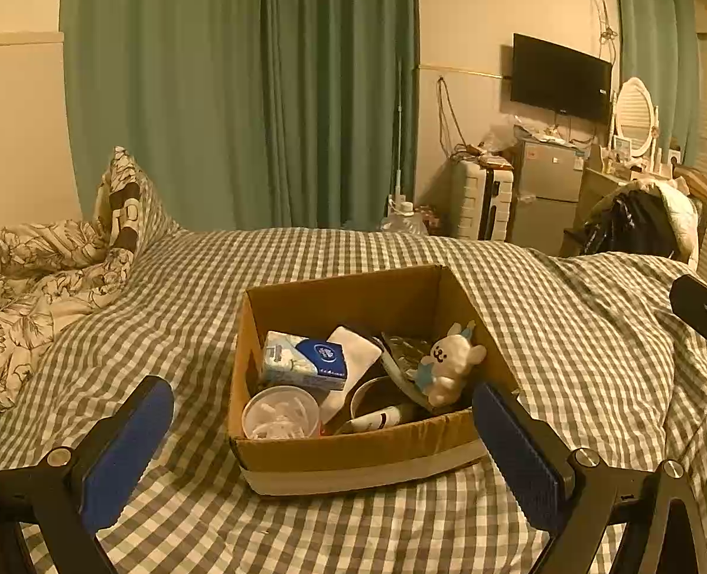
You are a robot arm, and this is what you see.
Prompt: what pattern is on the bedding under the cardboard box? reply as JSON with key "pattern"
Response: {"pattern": "checked"}

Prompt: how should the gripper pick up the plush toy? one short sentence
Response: Close gently around its body and lift straight up, since it's soft and will squash.

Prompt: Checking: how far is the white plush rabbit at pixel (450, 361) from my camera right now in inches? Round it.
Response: About 12 in.

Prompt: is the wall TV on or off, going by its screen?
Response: looks off, screen is dark

